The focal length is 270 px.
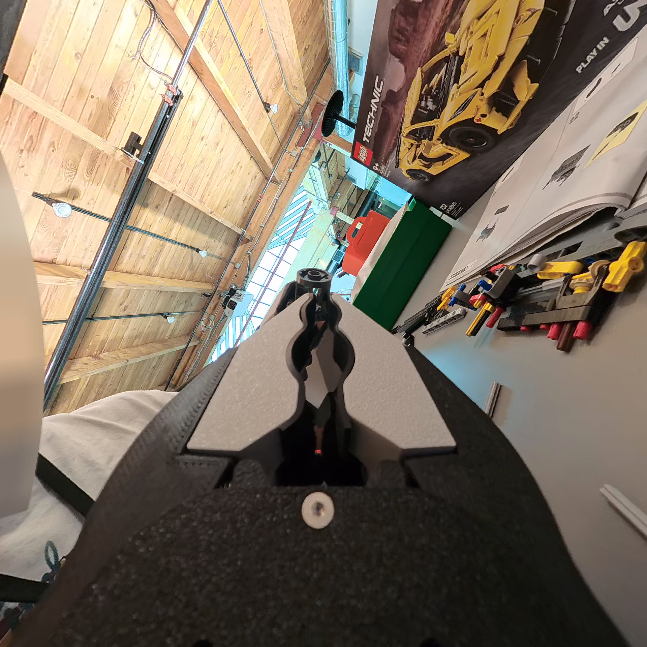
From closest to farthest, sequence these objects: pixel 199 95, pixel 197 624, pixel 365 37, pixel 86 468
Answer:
1. pixel 197 624
2. pixel 86 468
3. pixel 199 95
4. pixel 365 37

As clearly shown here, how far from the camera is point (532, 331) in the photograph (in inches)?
6.72

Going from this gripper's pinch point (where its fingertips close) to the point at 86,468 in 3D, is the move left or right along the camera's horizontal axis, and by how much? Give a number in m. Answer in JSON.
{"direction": "left", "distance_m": 0.251}

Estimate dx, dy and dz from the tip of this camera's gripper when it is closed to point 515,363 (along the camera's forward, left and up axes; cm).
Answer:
(1.8, -12.1, -4.0)

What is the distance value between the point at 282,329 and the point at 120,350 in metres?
5.052

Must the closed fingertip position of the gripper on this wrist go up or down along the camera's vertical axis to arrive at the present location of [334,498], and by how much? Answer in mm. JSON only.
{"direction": "down", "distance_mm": 48}

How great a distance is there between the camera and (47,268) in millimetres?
2509

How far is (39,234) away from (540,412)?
11.675ft

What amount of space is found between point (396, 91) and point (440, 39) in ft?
0.282

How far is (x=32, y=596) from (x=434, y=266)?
63.7 cm

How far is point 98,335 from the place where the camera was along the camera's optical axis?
362.0 cm

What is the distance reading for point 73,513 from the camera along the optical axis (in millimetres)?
257

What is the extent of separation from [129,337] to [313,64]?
212.50 inches

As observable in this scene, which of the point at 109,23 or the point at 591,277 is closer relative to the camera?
the point at 591,277

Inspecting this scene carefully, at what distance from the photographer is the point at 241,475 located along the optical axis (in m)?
0.058

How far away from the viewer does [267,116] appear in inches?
172.16

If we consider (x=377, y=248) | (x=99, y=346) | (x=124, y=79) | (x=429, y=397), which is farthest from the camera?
(x=99, y=346)

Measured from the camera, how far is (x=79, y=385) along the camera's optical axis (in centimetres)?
359.6

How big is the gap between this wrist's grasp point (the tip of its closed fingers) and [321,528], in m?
0.116

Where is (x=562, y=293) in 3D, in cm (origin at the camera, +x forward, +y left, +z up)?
(15.1, -13.3, 1.7)

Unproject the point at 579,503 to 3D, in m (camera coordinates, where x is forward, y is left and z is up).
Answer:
(0.098, -0.093, -0.065)

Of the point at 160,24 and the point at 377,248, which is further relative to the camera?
the point at 160,24

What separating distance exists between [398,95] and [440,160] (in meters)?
0.121

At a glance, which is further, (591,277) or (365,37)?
(365,37)

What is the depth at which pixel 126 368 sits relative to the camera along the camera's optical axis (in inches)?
169.74

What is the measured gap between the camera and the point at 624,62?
219 mm

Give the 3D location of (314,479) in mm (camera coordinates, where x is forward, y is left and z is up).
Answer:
(191, 7, -110)
